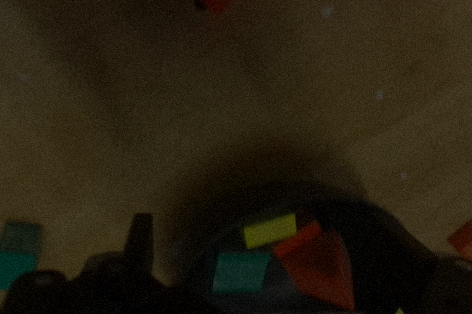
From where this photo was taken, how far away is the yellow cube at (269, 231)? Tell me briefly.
Roughly 26.9 cm from the viewpoint.
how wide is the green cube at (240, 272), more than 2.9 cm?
yes
